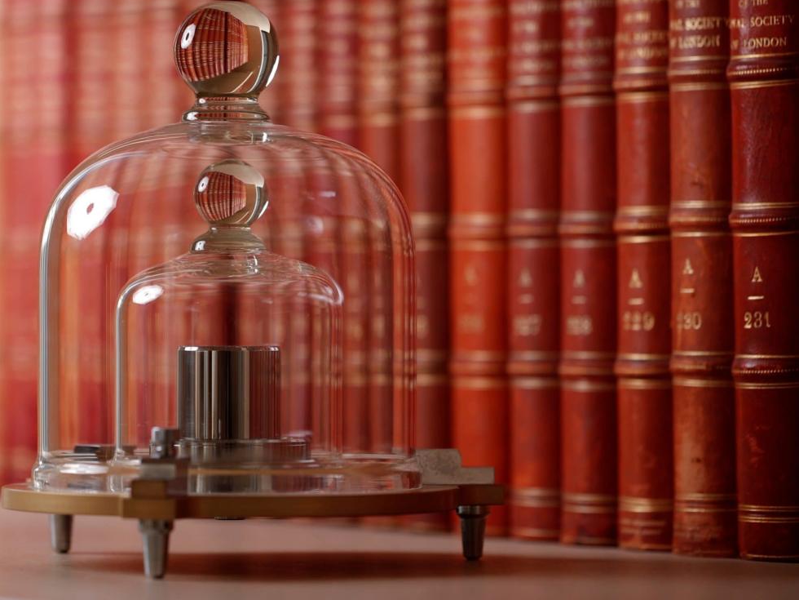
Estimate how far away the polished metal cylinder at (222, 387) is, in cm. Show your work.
Edges: (177, 393), (280, 393)
Physical size ≈ 4.0 cm
Size in pixels = 280 - 177 = 103 px
Focal length ≈ 2810 px
Distance from the camera = focal length · physical size / size in pixels = 2810 · 4.0 / 103 = 109.1 cm
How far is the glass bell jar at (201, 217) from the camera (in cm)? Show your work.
Edges: (223, 0), (223, 471)
Physical size ≈ 19.3 cm
Size in pixels = 471 - 0 = 471 px
Distance from the camera = focal length · physical size / size in pixels = 2810 · 19.3 / 471 = 115.1 cm
